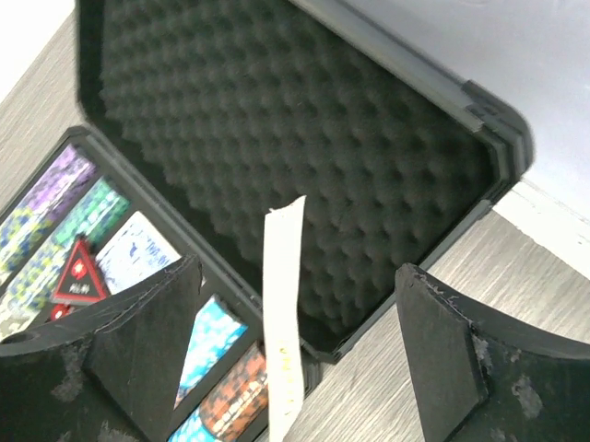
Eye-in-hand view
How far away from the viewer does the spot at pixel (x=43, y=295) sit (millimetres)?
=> Approximately 359 millimetres.
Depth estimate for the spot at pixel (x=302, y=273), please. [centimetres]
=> Approximately 30.0 centimetres.
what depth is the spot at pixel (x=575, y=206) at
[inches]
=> Approximately 11.9 inches.
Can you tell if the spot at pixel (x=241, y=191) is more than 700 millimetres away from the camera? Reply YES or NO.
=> NO.
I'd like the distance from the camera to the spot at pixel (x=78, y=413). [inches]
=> Approximately 2.8 inches.
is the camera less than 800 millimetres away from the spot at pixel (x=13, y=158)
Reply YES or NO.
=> YES.
